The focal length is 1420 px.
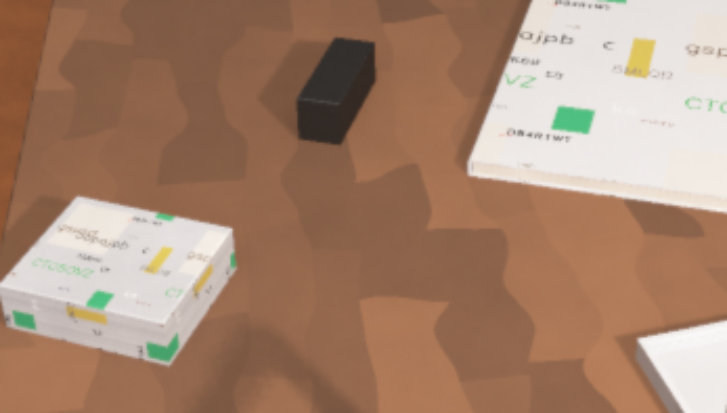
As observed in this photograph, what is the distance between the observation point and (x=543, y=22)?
2.905 ft

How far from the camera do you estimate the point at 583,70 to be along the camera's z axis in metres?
0.838

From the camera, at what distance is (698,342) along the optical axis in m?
0.652

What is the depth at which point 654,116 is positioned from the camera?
796 mm

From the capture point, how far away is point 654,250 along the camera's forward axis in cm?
71.5

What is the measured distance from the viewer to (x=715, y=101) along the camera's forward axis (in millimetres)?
807

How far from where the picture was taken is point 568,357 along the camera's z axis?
0.652 meters
